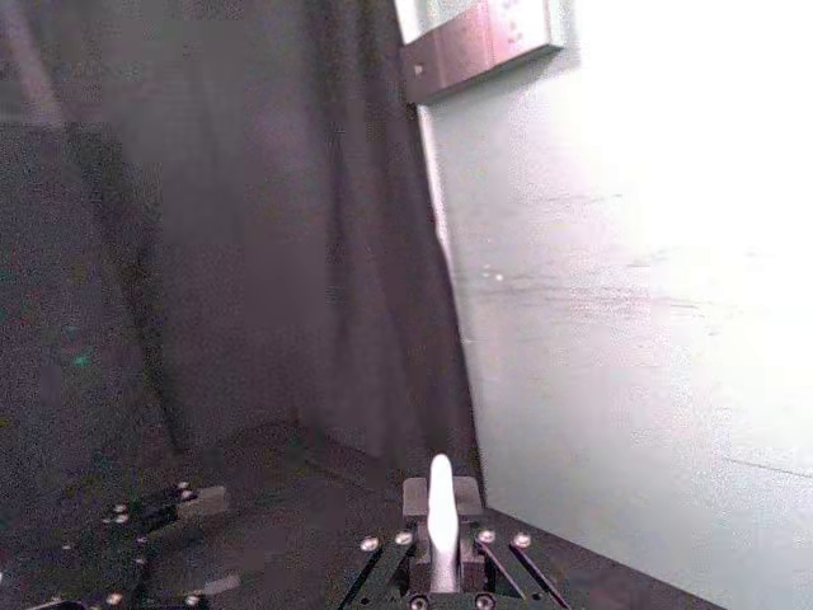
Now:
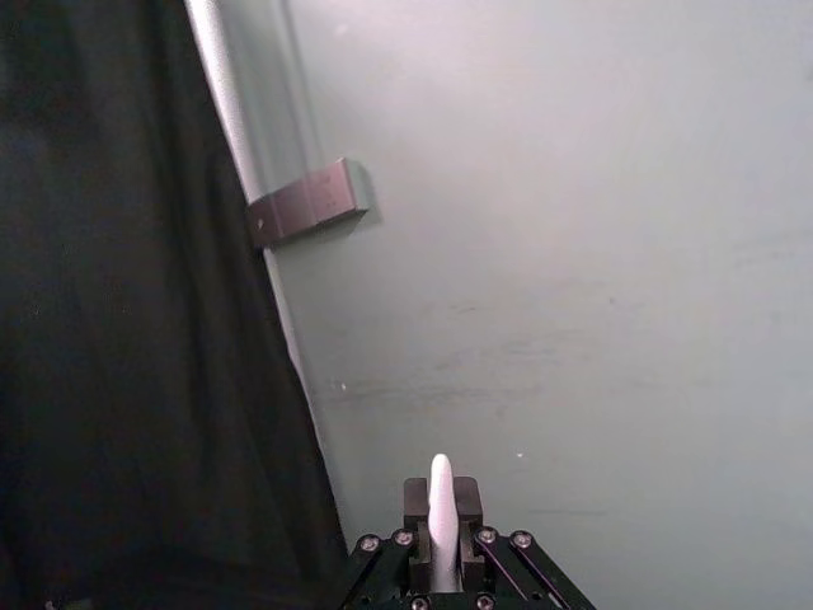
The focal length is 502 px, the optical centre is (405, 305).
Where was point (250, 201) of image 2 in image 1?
[408, 39]
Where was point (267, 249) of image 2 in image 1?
[422, 105]
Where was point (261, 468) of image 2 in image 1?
[396, 354]
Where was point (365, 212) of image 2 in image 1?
[559, 51]
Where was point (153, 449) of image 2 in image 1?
[289, 320]
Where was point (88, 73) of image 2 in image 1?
out of view
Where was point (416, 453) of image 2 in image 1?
[582, 365]
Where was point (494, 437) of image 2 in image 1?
[696, 363]
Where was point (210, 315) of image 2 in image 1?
[354, 180]
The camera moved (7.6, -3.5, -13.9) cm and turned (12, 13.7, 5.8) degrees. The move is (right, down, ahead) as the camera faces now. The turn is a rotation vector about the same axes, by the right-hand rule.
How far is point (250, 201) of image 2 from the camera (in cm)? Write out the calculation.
Match in image 1: (408, 39)
Lens distortion: small
Corrected for the turn = (408, 39) rotated by (-12, -13.7, -5.8) degrees = (270, 163)
Shift in y = 163 - 201 = -38 px
Pixels from centre = 163 - 305 = -142 px
Depth = (focal length * move down - pixels from centre * move ahead) / shift = (502 * (-3.5) - (-142) * (-13.9)) / (-38) = (-1757 - 1973.8) / (-38) = -3730.8 / (-38) = 98.2 cm
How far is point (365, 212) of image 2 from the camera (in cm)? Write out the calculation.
Match in image 1: (559, 51)
Lens distortion: small
Corrected for the turn = (559, 51) rotated by (-12, -13.7, -5.8) degrees = (409, 172)
Shift in x = 409 - 365 = 44 px
Pixels from centre = 409 - 405 = 4 px
Depth = (focal length * move right - pixels from centre * move ahead) / shift = (502 * 7.6 - 4 * (-13.9)) / 44 = (3815.2 - (-55.6)) / 44 = 3870.8 / 44 = 88.0 cm
